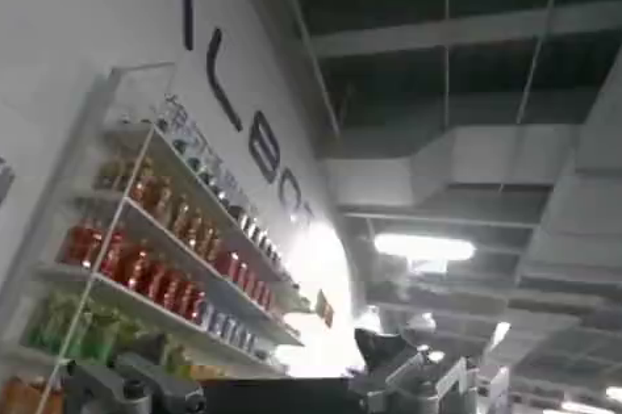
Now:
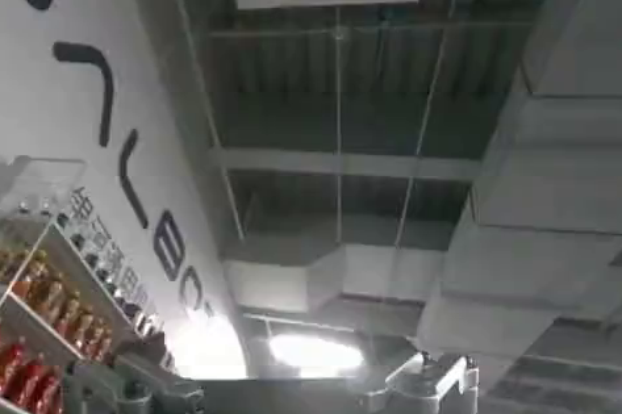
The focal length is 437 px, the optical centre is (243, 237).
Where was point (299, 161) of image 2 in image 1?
[398, 37]
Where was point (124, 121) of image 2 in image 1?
[206, 19]
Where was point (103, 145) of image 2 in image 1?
[188, 48]
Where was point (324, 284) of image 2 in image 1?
[430, 175]
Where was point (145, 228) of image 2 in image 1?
[239, 130]
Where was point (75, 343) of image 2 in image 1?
[189, 243]
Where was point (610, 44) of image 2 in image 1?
out of view
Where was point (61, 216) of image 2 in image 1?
[161, 121]
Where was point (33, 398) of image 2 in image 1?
[160, 292]
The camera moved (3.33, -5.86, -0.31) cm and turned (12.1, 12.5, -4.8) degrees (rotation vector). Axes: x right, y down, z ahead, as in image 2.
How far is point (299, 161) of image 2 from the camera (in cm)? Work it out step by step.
Same point in image 1: (398, 37)
Lens distortion: small
Corrected for the turn = (398, 37) rotated by (-12.1, -12.5, 4.8) degrees = (301, 156)
Parallax in y = 156 - 161 = -5 px, too small to triangulate
Depth: about 402.1 cm
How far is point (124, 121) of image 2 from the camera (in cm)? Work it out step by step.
Same point in image 1: (206, 19)
Lens distortion: small
Corrected for the turn = (206, 19) rotated by (-12.1, -12.5, 4.8) degrees = (128, 113)
Parallax in y = 113 - 121 = -8 px, too small to triangulate
Depth: about 285.4 cm
